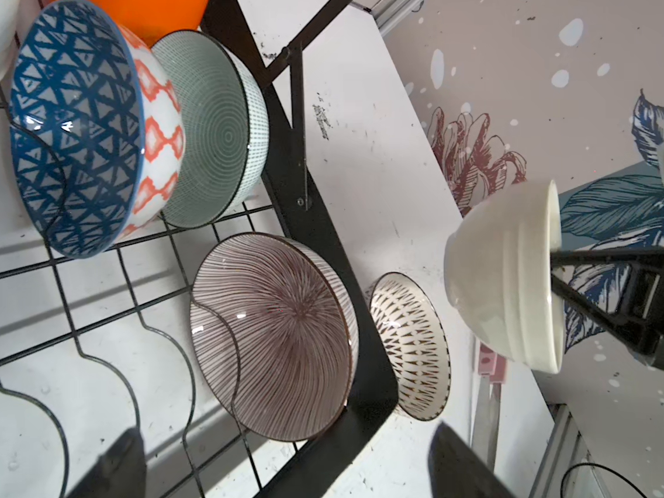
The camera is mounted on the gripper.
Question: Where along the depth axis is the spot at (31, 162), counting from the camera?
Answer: The depth is 205 millimetres.

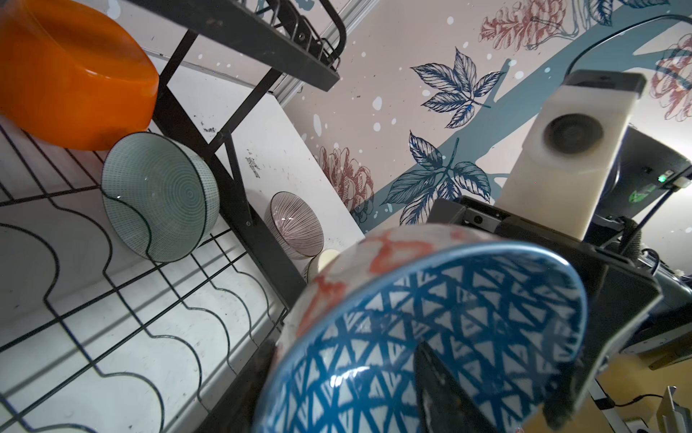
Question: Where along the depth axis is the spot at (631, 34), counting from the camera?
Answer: The depth is 511 millimetres.

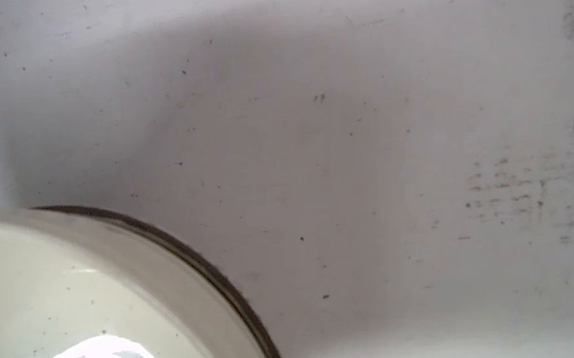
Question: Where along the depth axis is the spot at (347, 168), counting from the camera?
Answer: The depth is 152 millimetres.

